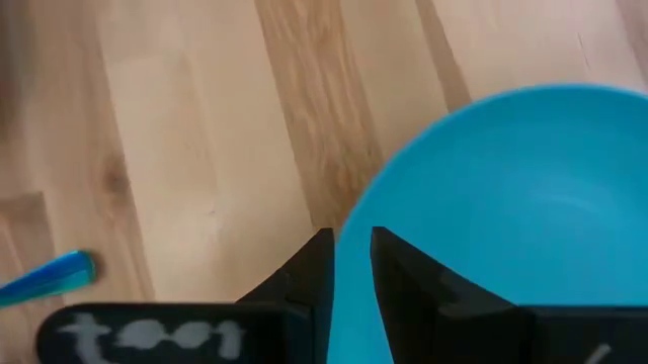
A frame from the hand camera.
Query: The teal utensil at (66,273) — how far ahead of the fingertips along the approach axis? A rough figure will do.
Result: 4cm
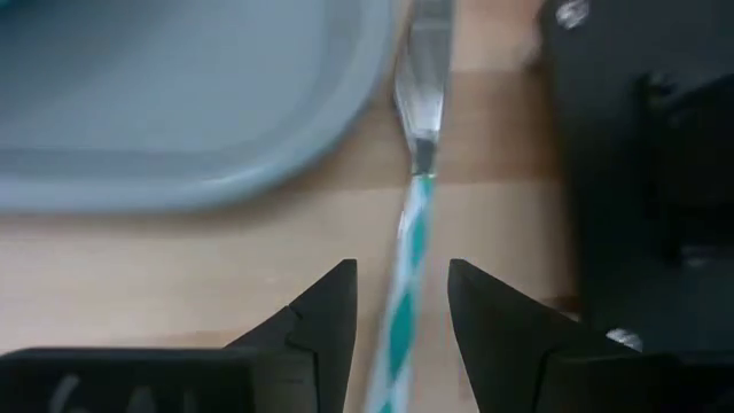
Query: The teal-handled knife at (424,59) — how far ahead of the fingertips along the approach axis? A rough figure will do.
Result: 5cm
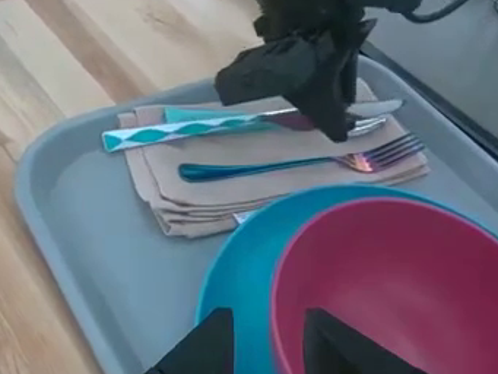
Query: The tan napkin at (194,206) — how far ahead of the fingertips along the approach axis? A rough figure will do.
Result: 24cm
